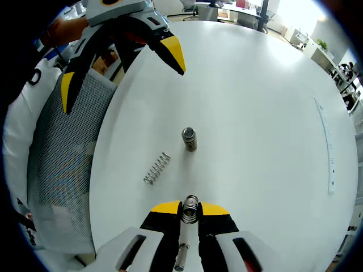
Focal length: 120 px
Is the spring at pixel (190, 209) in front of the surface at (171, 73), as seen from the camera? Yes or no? yes
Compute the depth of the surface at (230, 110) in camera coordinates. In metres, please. 0.19
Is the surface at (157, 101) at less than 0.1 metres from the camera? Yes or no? no
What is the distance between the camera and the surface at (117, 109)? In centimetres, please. 22
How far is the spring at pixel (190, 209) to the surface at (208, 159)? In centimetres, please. 9
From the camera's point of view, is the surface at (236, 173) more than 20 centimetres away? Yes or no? no
